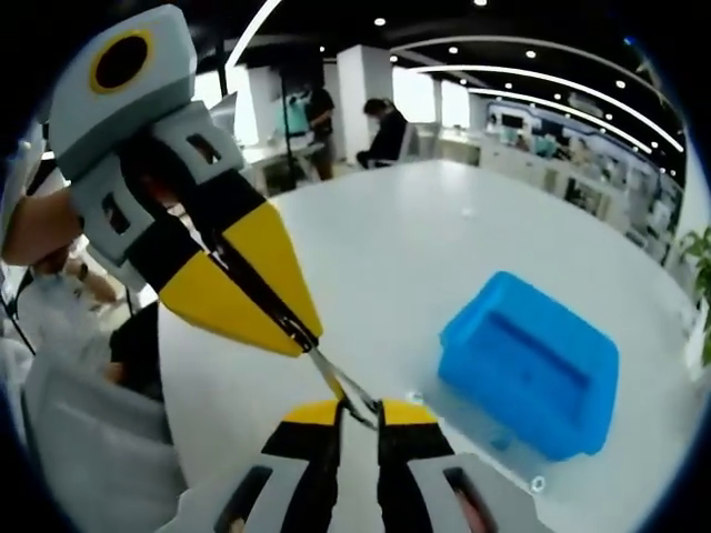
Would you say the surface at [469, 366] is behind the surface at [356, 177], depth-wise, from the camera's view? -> No
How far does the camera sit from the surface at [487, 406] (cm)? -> Roughly 14.6 cm
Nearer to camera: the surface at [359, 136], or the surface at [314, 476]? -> The surface at [314, 476]
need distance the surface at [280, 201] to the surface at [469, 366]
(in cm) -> Roughly 58.6 cm
